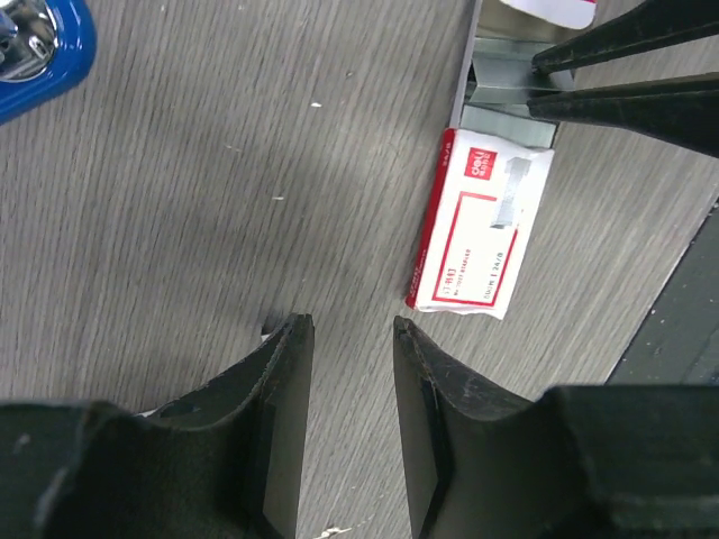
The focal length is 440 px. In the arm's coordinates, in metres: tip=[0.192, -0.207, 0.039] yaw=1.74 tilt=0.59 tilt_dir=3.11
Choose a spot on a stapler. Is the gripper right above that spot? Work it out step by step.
Stapler: at (39, 51)
Where the gripper would land: (342, 297)
Gap right in the picture ~ -0.088 m
Gap up in the picture ~ 0.084 m
Picture right, in the arm's axes = (cos(yaw), sin(yaw)) = (cos(1.74), sin(1.74)) = (-0.168, 0.986)
Picture up, in the arm's axes = (-sin(yaw), cos(yaw)) = (-0.986, -0.168)
Move = gap right * picture right + gap up * picture up = -0.088 * (-0.168, 0.986) + 0.084 * (-0.986, -0.168) = (-0.068, -0.101) m
Goal = tip + move = (0.192, -0.207) + (-0.068, -0.101) = (0.124, -0.308) m
Length of the move = sqrt((-0.068)**2 + (-0.101)**2) = 0.122 m
Lined up (within 0.02 m)? 0.122 >= 0.02, so no
